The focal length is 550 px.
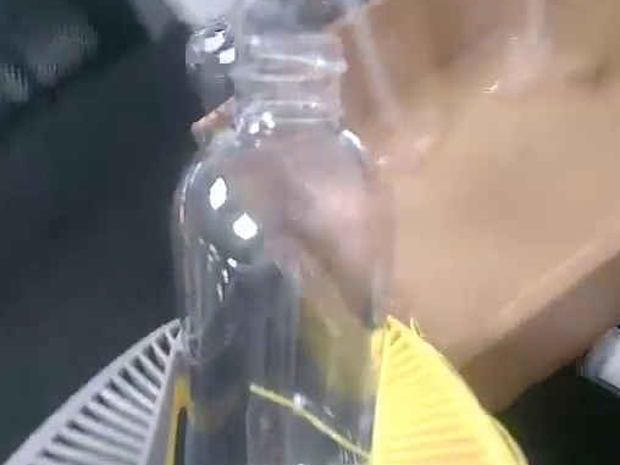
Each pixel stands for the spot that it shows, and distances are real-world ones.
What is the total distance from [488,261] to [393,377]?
121 millimetres

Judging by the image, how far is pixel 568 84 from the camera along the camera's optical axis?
25.1 centimetres

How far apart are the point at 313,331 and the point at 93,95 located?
14.68 inches

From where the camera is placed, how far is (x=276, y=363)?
10.3 cm

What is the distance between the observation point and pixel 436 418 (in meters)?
0.095

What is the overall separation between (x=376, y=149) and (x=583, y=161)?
0.285ft

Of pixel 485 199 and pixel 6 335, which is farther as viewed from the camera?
pixel 6 335

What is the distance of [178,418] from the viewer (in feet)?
0.341

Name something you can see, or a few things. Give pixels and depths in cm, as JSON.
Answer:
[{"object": "uncapped bottle", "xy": [277, 289], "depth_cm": 9.9}]

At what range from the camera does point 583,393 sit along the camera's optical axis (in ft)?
0.571

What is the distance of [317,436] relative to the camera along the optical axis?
0.108 meters

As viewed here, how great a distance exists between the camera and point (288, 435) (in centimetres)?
10.7

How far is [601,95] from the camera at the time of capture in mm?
241

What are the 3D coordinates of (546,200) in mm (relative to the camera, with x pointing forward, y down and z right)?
(222, -12, 91)

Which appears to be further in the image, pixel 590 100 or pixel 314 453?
pixel 590 100

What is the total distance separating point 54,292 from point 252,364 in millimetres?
230

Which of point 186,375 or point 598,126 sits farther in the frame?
point 598,126

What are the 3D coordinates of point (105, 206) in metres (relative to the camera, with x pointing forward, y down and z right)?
(0.323, -0.015, -0.122)
